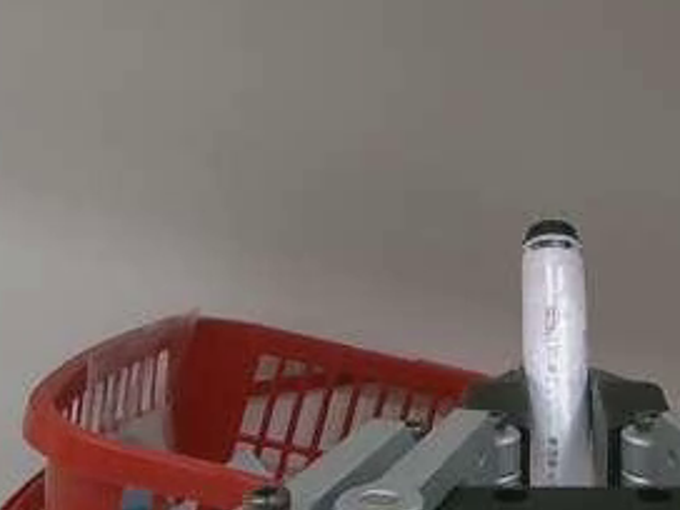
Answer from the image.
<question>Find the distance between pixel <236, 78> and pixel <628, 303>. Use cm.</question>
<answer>Estimated: 19.5 centimetres.</answer>
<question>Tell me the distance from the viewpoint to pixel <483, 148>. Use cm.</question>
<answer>Pixel <483, 148> sits about 41.7 centimetres away.</answer>
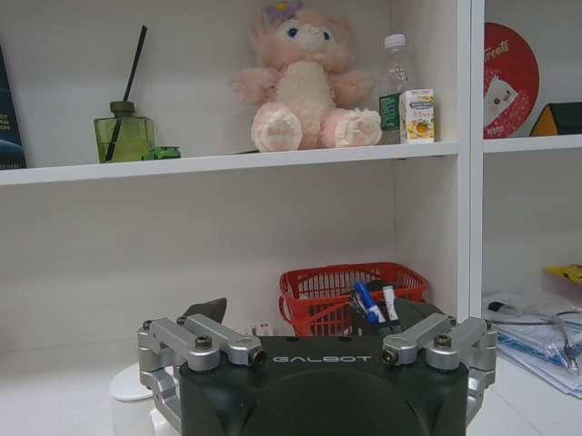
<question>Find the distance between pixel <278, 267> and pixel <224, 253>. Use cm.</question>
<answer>Estimated: 11.4 centimetres.</answer>
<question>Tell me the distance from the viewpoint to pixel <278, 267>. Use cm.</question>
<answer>Pixel <278, 267> sits about 74.1 centimetres away.</answer>
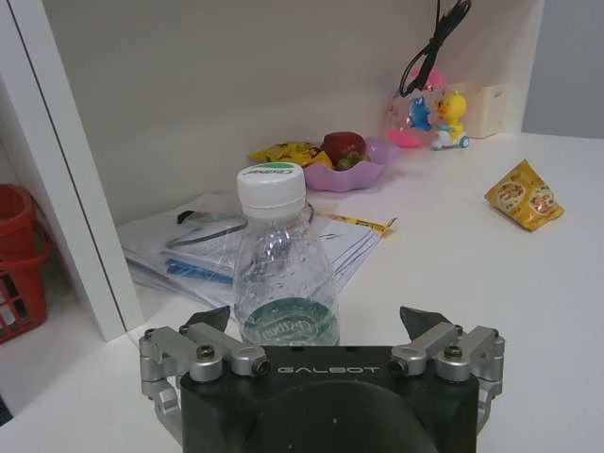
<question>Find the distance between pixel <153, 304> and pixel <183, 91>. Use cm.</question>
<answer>Estimated: 34.2 centimetres.</answer>
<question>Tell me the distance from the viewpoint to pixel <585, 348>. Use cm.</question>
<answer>Pixel <585, 348> sits about 29.4 centimetres away.</answer>
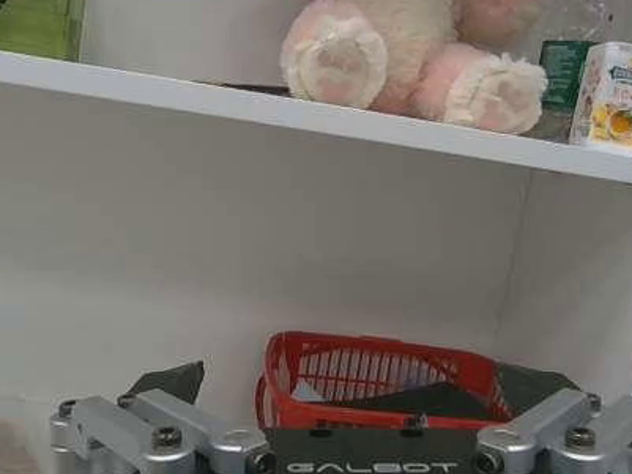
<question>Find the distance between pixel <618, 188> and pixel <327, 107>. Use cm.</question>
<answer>Estimated: 26.5 centimetres.</answer>
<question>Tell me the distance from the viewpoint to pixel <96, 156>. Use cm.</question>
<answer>Pixel <96, 156> sits about 60.6 centimetres away.</answer>
